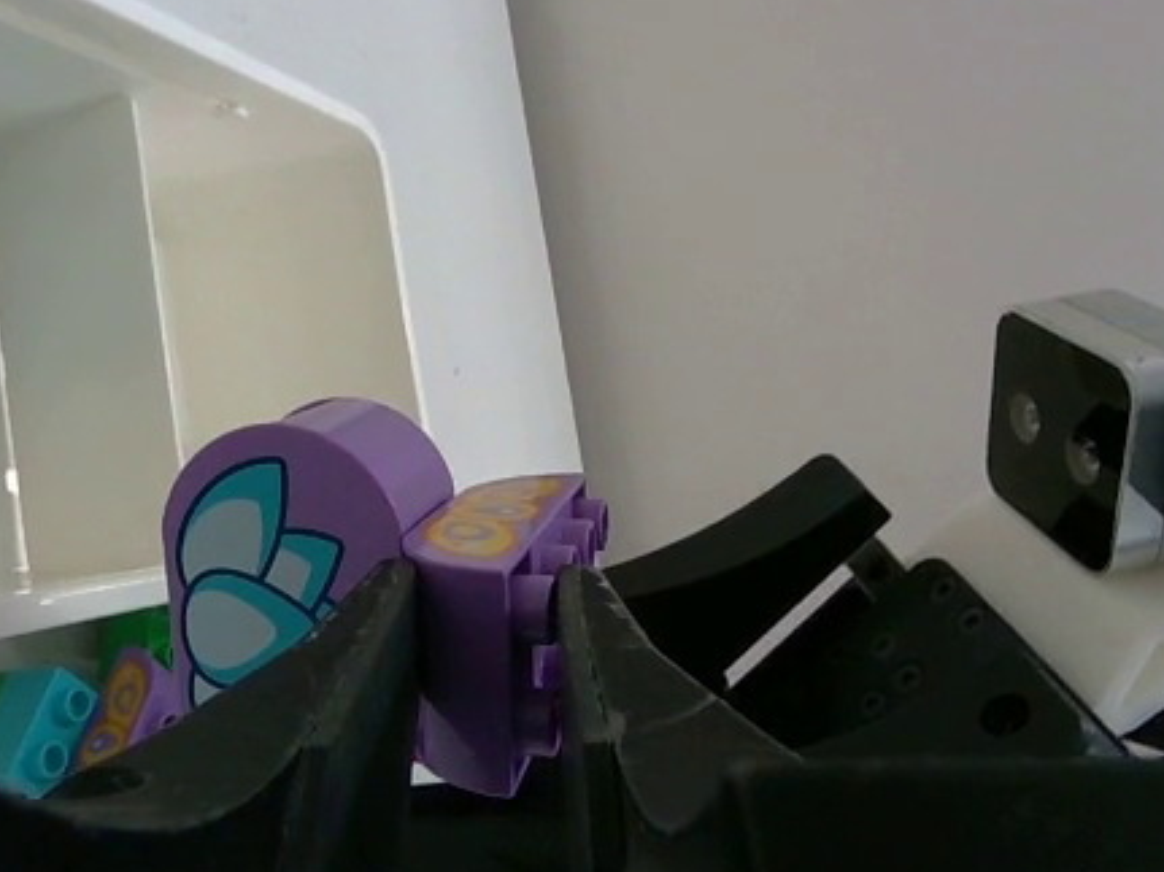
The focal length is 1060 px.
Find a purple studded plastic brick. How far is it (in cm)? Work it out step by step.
Position in the image: (284, 508)
Edges: (173, 614), (399, 414)
Size in the image = sqrt((399 - 173)^2 + (614 - 414)^2) = 302 px
Physical size: about 4.8 cm
Depth = focal length * physical size / size in the image = 1060 * 4.8 / 302 = 16.8 cm
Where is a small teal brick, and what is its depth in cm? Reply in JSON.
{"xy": [39, 711], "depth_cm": 27.4}
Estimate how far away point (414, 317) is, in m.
0.556
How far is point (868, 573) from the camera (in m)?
0.213
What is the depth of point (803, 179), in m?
0.729
